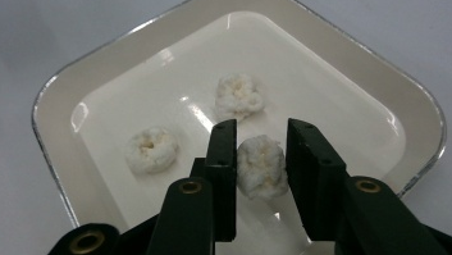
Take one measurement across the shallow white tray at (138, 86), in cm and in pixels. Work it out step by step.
Physical size ≈ 17.6 cm
Opposite edges: (33, 125), (408, 76)
Size in the image = √((408 - 33)² + (125 - 76)²) = 378 px
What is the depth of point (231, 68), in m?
0.160
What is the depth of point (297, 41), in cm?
16.7
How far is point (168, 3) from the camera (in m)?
0.199
